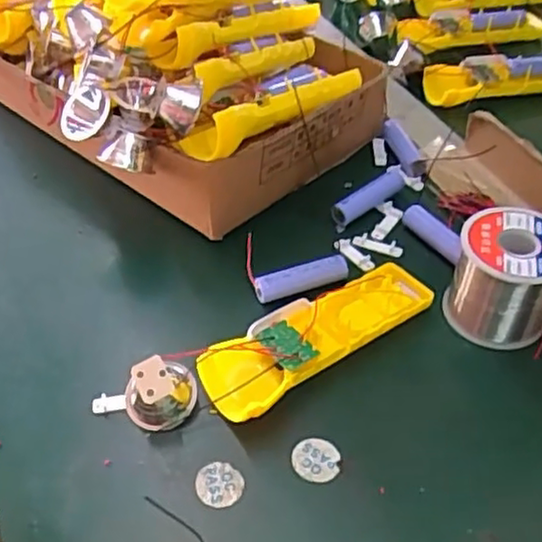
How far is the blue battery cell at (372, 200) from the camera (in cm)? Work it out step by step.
Edge pixels: (333, 220), (404, 172)
True size ~ 6.8 cm
Size in pixels = sqrt((404 - 333)**2 + (220 - 172)**2) = 86 px
Focal length ~ 680 px
Distance from the camera = focal length * true size / size in pixels = 680 * 6.8 / 86 = 53.8 cm
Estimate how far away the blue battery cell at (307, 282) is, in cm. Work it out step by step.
Edge pixels: (255, 292), (347, 264)
True size ~ 6.8 cm
Size in pixels = sqrt((347 - 255)**2 + (292 - 264)**2) = 96 px
Distance from the camera = focal length * true size / size in pixels = 680 * 6.8 / 96 = 48.2 cm
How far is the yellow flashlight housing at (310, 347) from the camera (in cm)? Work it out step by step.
Edge pixels: (207, 397), (422, 283)
True size ~ 15.5 cm
Size in pixels = sqrt((422 - 207)**2 + (397 - 283)**2) = 243 px
Distance from the camera = focal length * true size / size in pixels = 680 * 15.5 / 243 = 43.4 cm
